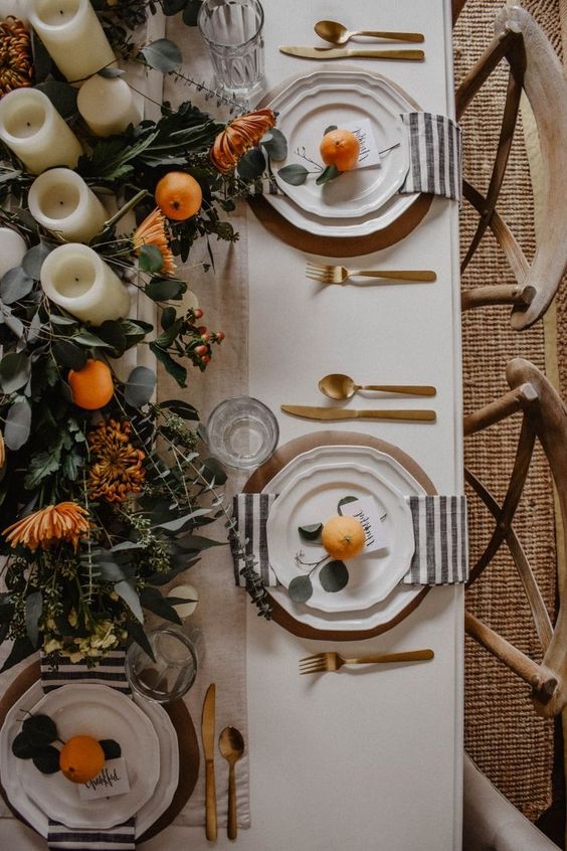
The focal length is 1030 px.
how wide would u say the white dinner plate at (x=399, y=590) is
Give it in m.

Roughly 0.27 meters.

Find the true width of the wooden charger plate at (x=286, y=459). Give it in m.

Roughly 0.31 meters.

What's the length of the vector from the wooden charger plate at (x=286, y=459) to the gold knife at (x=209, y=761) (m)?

Roughly 0.46 meters.

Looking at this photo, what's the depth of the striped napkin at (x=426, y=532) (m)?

Roughly 1.53 meters.

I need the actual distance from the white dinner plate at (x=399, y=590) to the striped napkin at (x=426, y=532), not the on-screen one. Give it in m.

Roughly 0.10 meters.

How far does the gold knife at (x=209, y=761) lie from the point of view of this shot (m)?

Roughly 1.50 meters.

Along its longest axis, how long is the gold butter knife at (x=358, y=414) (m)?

Roughly 0.23 meters.

